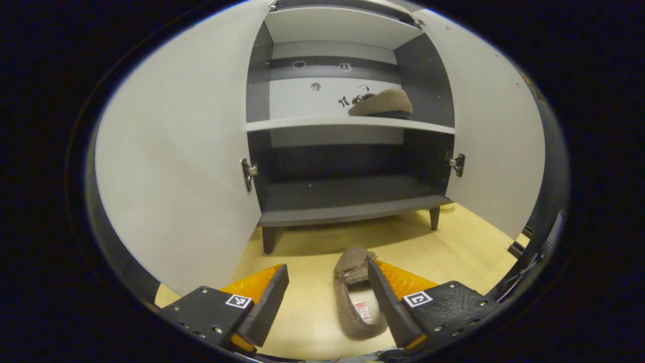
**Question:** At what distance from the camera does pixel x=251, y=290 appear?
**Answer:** 8.4 cm.

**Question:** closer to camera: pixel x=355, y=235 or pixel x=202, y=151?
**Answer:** Pixel x=202, y=151.

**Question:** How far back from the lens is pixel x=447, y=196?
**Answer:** 34.5 cm.

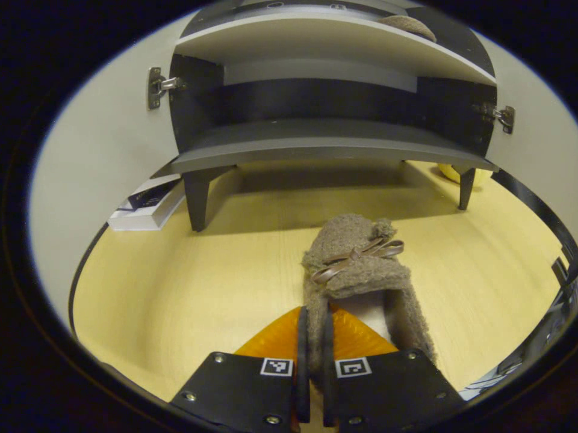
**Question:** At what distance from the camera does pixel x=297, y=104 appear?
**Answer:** 36.5 cm.

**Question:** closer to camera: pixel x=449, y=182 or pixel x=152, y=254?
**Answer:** Pixel x=152, y=254.

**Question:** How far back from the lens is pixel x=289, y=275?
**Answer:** 20.5 cm.

